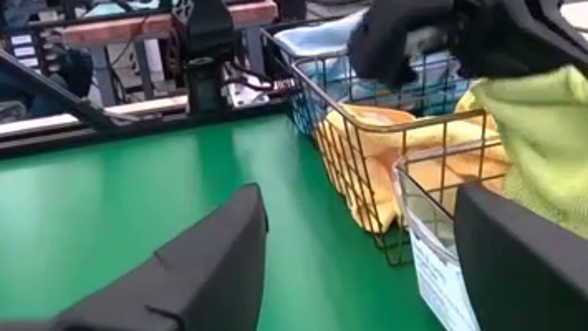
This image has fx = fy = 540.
Can you tell how far pixel (178,48) is from the camera? Answer in centimeters. Just the number. 73.1
Which one is less deep in the scene, pixel (227,131) or pixel (449,166)? pixel (449,166)
Depth reading at pixel (164,239)? Answer in centimeters. Just the number. 49.4
Estimate the camera's range to pixel (390,65). Answer in centimeters. Just the number. 29.8
closer to camera: pixel (2,148) or pixel (390,57)? pixel (390,57)
Next, the distance between pixel (449,166) and pixel (390,57). Answer in centimeters. Just the number. 10.5
Could you work out the distance between pixel (178,48) and pixel (227,131)? Answer in centimeters. Just the number. 13.2
